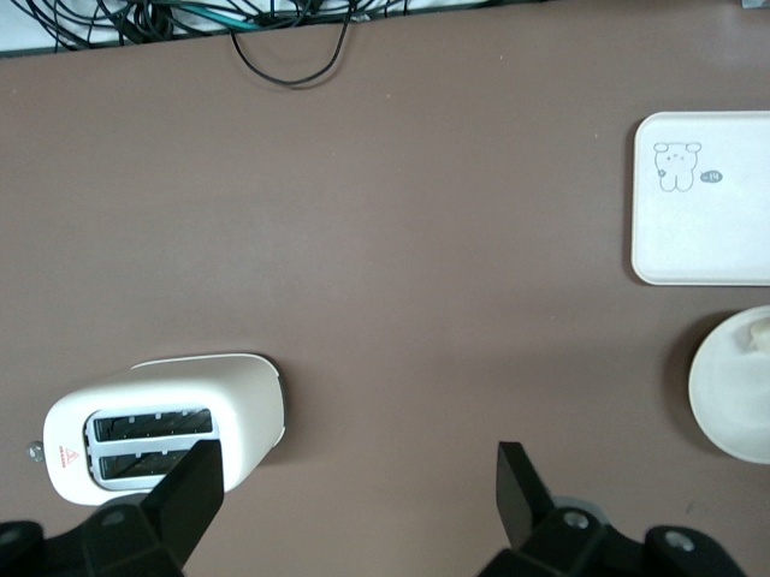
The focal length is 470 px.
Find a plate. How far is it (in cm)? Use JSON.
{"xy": [734, 403], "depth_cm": 60.9}
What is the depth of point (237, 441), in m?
0.48
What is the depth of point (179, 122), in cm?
62.5
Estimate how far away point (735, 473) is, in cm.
61.5
